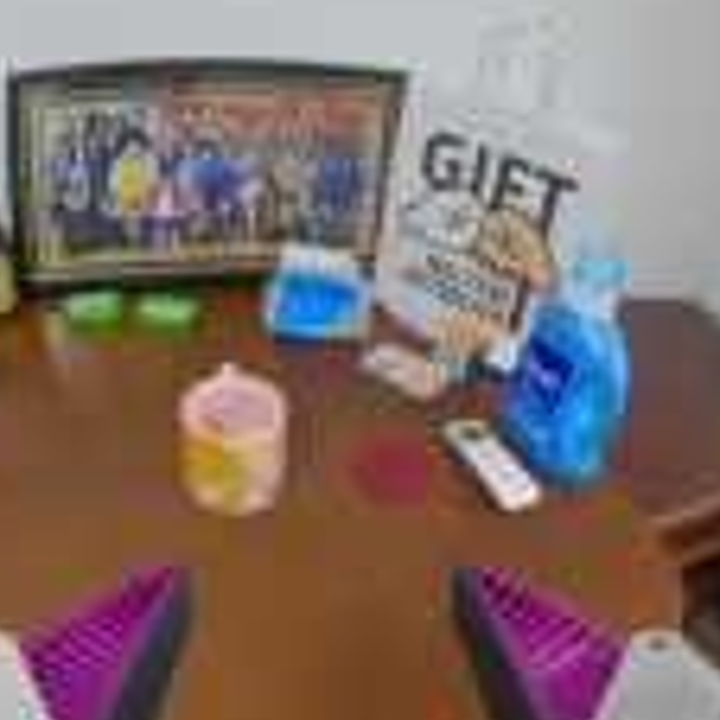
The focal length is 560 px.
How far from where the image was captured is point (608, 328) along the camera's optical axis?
52.8cm

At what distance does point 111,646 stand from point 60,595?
36.8 cm

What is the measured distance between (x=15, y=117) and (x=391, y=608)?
31.04 inches

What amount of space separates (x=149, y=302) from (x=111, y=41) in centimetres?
41.4

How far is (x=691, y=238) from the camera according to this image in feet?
4.013

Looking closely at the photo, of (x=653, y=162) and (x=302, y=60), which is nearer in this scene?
(x=302, y=60)

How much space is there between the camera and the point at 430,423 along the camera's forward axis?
64.2 centimetres

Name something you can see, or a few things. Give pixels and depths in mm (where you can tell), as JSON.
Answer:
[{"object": "round brown wooden table", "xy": [60, 557], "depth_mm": 411}, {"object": "white card reading GIFT", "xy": [500, 194], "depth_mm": 669}, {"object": "white remote", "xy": [493, 461], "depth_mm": 586}, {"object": "blue water bottle", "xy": [570, 379]}]

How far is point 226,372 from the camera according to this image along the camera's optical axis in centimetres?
53.9

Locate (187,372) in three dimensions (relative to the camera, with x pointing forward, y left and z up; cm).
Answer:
(66.1, 21.0, -1.6)

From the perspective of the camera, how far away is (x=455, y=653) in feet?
1.307

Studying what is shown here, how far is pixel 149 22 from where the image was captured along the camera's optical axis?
68.2 cm

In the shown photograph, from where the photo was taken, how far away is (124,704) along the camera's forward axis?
82mm

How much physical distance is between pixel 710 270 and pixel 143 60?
1.437 meters

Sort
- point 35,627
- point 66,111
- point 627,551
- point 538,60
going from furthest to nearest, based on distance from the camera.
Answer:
point 538,60 > point 66,111 > point 627,551 > point 35,627

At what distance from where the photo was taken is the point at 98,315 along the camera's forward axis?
2.386 ft

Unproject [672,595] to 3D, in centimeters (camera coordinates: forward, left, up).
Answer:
(45.8, -31.8, -23.5)

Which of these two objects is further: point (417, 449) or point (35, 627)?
point (417, 449)
